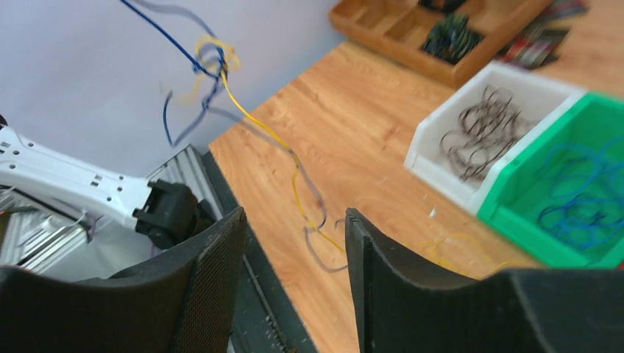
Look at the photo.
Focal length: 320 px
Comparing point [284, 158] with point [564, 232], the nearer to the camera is point [564, 232].
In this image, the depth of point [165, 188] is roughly 45.4 cm.
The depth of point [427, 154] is 44.2 cm.
